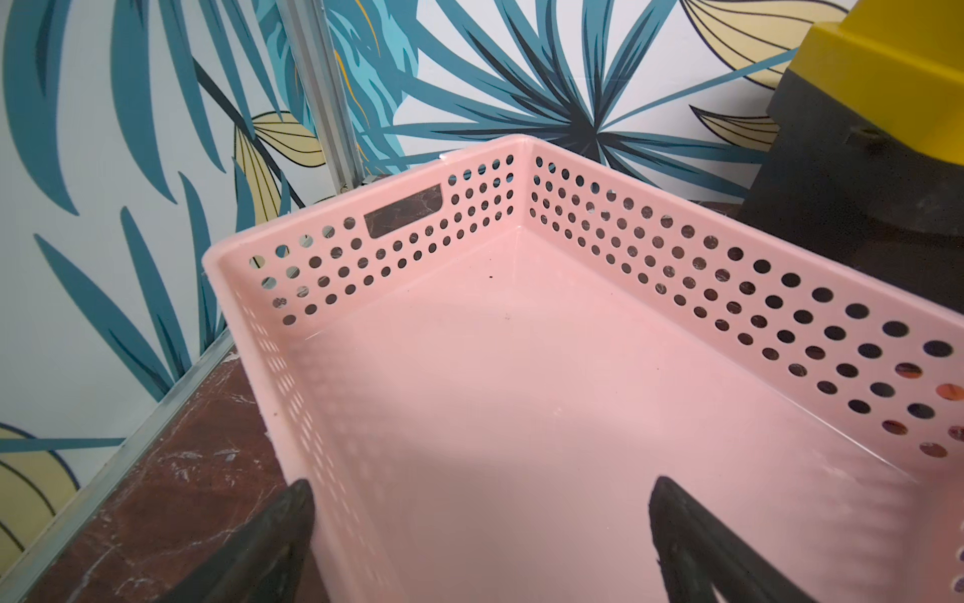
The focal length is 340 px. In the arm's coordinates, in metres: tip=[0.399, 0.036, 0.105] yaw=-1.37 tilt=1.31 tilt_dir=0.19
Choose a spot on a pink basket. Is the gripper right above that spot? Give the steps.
Pink basket: pixel (574, 340)
Spot straight below the gripper: (476, 571)
Gap right in the image: about 0.071 m
Gap up in the image: about 0.126 m
Image right, in the arm's axes = (cos(yaw), sin(yaw)) = (cos(-1.37), sin(-1.37)) = (0.199, -0.980)
Image up, in the arm's axes = (-sin(yaw), cos(yaw)) = (0.980, 0.199)
Move = gap right * image right + gap up * image up = 0.071 * (0.199, -0.980) + 0.126 * (0.980, 0.199) = (0.138, -0.045) m
Goal = tip + move = (0.399, 0.036) + (0.138, -0.045) = (0.537, -0.009) m
Distance to move = sqrt(0.138^2 + (-0.045)^2) = 0.145 m
Lined up (within 0.02 m)? 0.145 >= 0.02, so no
